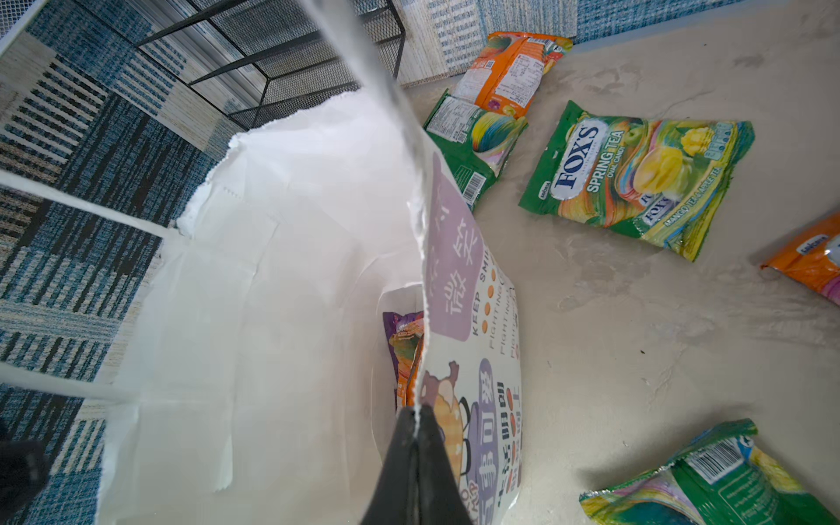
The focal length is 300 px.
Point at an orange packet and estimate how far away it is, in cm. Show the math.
Pixel: (500, 82)
Edge pixels: (485, 109), (535, 33)
Apparent size = sqrt((535 - 485)**2 + (109 - 33)**2) = 91 px
True size ~ 11.7 cm
Distance from the camera = focal length * true size / apparent size = 300 * 11.7 / 91 = 38.6 cm
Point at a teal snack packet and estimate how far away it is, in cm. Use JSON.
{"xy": [719, 484], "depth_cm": 19.8}
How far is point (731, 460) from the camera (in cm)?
20.2
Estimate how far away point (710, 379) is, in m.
0.24
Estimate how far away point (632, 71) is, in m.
0.36
